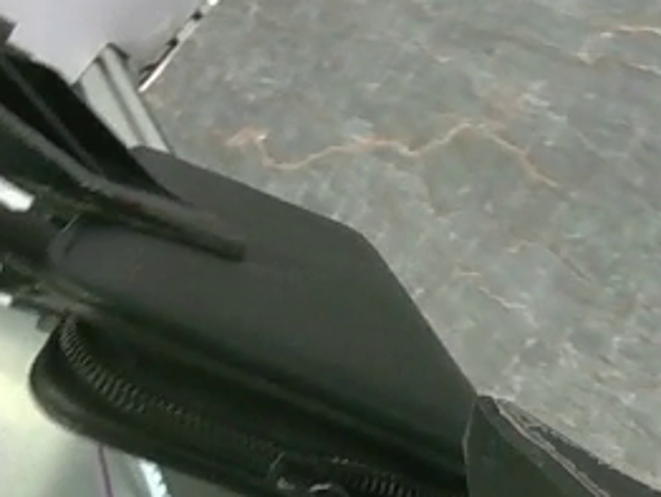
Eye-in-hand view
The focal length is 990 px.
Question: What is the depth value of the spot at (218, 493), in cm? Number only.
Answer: 59.6

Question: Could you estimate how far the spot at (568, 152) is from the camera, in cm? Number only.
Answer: 54.3

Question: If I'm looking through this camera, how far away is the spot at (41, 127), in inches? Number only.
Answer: 9.4

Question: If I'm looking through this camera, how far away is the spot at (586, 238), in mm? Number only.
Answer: 518

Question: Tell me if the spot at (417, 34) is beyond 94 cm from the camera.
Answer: No.

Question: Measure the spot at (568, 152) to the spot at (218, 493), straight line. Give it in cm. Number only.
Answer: 28.5

